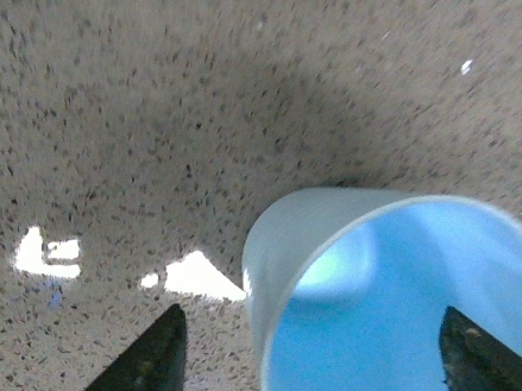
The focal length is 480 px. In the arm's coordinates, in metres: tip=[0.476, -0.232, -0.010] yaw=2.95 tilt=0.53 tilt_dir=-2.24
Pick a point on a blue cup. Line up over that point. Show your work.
Blue cup: pixel (356, 271)
Where the gripper would land: (230, 270)
Gap right in the image ≈ 0.049 m
Gap up in the image ≈ 0.001 m
Image right, in the arm's axes = (cos(yaw), sin(yaw)) = (cos(2.95), sin(2.95)) = (-0.982, 0.190)
Image up, in the arm's axes = (-sin(yaw), cos(yaw)) = (-0.190, -0.982)
Move = gap right · image right + gap up · image up = 0.049 · (-0.982, 0.190) + 0.001 · (-0.190, -0.982) = (-0.048, 0.008) m
Goal = tip + move = (0.476, -0.232) + (-0.048, 0.008) = (0.428, -0.224) m
Length of the move = √((-0.048)² + 0.008²) = 0.049 m
Already lined up (within 0.02 m)? 0.049 ≥ 0.02, so no
